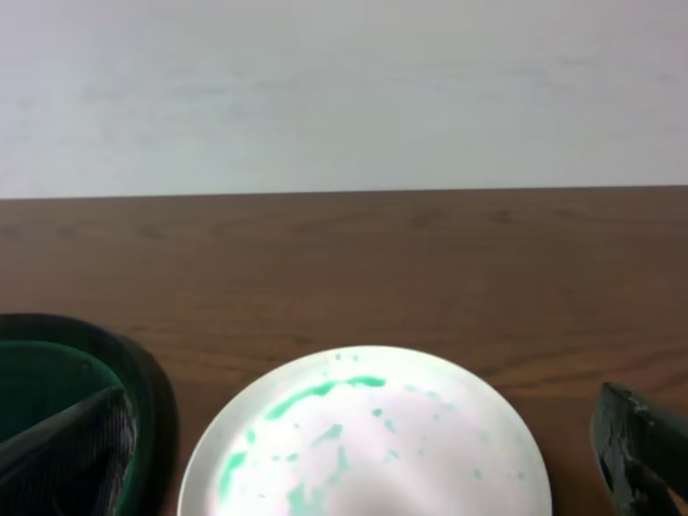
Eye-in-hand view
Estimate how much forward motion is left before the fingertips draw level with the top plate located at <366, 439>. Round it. About 5 in.
